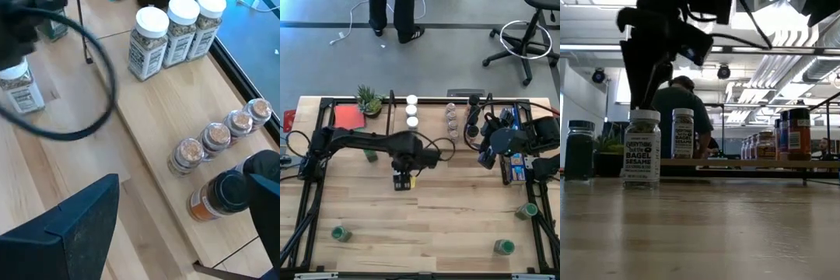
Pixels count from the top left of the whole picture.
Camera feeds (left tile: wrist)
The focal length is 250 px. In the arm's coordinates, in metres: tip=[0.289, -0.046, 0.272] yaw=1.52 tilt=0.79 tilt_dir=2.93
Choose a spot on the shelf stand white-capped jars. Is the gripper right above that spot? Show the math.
Shelf stand white-capped jars: pixel (171, 28)
Going straight down, the gripper lands at: (135, 232)
Offset right in the picture ≈ 0.031 m
Offset up in the picture ≈ 0.273 m
Picture right, in the arm's axes = (cos(yaw), sin(yaw)) = (cos(1.52), sin(1.52)) = (0.051, 0.999)
Picture up, in the arm's axes = (-sin(yaw), cos(yaw)) = (-0.999, 0.051)
Move = offset right × picture right + offset up × picture up = 0.031 × (0.051, 0.999) + 0.273 × (-0.999, 0.051) = (-0.271, 0.045) m
Target = tip + move = (0.289, -0.046) + (-0.271, 0.045) = (0.018, -0.001) m
Distance to move = √((-0.271)² + 0.045²) = 0.275 m
Lined up (within 0.02 m)? 0.275 ≥ 0.02, so no
